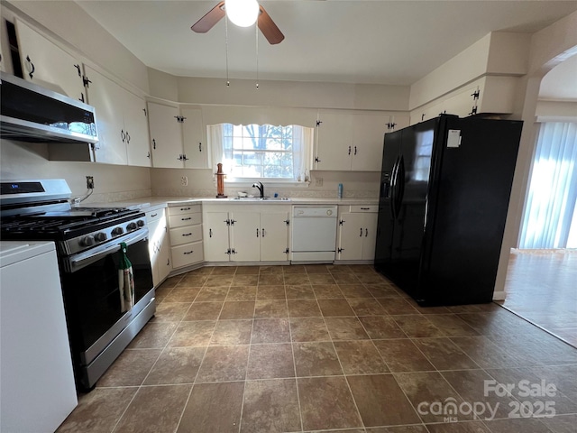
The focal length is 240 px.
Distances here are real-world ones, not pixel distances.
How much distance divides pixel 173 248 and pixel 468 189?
3.19 m

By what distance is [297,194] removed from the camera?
3693mm

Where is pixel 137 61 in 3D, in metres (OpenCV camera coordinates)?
(-1.71, -1.75, 2.67)

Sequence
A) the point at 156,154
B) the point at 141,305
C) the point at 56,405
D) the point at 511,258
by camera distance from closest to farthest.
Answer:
the point at 56,405, the point at 141,305, the point at 156,154, the point at 511,258

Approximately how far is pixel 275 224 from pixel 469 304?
2305 mm

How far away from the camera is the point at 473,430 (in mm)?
1177

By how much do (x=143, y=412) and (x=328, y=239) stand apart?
2.54 meters

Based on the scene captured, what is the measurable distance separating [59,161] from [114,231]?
0.96 metres

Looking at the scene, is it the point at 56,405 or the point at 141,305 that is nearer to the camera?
the point at 56,405

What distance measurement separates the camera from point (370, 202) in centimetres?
324

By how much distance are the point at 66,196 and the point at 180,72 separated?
212cm

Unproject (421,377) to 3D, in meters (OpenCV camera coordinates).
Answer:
(0.84, 1.01, 1.49)

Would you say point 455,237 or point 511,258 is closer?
point 455,237

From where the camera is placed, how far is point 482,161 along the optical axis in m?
2.14

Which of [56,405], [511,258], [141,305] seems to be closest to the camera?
[56,405]

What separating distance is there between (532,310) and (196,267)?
12.1ft

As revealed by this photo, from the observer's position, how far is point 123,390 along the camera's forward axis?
4.53 feet

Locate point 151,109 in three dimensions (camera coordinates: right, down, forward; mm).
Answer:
(-1720, -1345, 2969)

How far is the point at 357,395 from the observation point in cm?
136

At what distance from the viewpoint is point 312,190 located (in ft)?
12.2

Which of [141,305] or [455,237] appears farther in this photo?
[455,237]

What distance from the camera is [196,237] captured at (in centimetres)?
308

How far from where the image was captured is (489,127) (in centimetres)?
209
